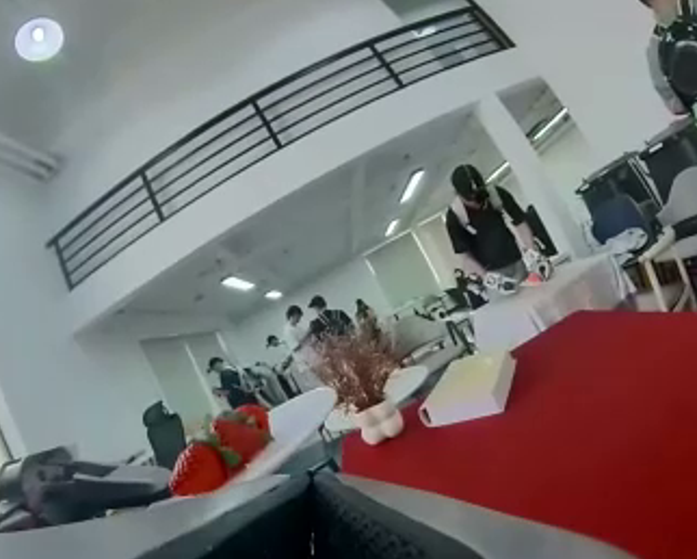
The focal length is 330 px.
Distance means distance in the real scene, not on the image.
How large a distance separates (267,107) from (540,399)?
381.6 centimetres

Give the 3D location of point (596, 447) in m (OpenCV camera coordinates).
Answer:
(0.298, 0.188, 0.309)

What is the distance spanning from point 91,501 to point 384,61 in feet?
14.167

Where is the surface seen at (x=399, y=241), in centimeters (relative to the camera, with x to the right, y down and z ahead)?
(98.9, -74.2, 638.1)

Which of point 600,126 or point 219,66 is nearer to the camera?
point 600,126

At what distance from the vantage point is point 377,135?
3.243 m

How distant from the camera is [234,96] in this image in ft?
11.297

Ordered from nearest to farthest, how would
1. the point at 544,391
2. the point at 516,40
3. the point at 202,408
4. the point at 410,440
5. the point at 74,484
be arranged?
the point at 74,484 < the point at 544,391 < the point at 410,440 < the point at 516,40 < the point at 202,408

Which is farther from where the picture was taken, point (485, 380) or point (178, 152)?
point (178, 152)

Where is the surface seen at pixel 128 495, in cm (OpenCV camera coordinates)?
(-14.8, 14.4, 16.4)

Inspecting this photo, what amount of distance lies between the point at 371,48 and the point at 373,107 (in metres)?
0.949

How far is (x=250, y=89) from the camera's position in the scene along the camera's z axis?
3.451 metres

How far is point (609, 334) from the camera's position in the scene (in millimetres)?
546

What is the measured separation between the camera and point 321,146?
127.49 inches

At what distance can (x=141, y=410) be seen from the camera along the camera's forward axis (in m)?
3.501

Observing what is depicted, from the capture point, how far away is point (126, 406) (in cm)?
328.6

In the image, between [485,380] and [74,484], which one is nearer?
[74,484]

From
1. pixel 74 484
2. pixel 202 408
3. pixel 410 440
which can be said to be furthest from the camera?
pixel 202 408

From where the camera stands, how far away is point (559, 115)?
16.008ft

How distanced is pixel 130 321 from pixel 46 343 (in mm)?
1618

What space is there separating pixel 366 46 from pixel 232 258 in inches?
127.03

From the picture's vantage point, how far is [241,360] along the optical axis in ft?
20.050

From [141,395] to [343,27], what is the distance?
5340 mm
